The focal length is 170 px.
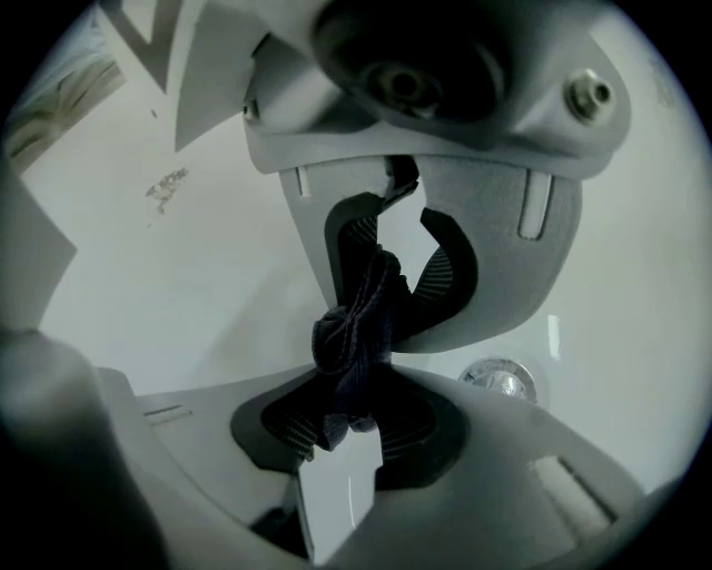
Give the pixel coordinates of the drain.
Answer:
[502, 381]

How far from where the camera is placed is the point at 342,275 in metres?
0.095

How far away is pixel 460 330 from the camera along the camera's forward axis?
6.8cm

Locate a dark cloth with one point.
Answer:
[362, 324]

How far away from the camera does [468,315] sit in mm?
63

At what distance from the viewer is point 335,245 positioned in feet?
0.274

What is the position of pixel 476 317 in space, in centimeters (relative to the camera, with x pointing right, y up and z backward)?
(5.1, -1.5, -6.1)

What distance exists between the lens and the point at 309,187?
0.070 m

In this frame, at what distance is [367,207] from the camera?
0.214ft

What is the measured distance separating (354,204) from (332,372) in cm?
7.3

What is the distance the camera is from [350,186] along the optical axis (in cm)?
6.2

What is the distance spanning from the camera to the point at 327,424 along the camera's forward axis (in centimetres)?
6.5

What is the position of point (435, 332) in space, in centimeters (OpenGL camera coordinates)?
(3.9, -2.5, -7.7)
